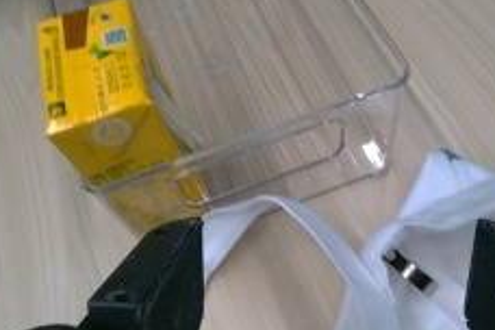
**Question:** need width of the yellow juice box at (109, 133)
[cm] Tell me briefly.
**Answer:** About 3.7 centimeters.

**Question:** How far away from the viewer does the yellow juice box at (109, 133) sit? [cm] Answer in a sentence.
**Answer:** The depth is 17.7 centimeters.

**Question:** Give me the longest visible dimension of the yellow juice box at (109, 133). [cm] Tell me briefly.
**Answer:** Maybe 7.2 centimeters.

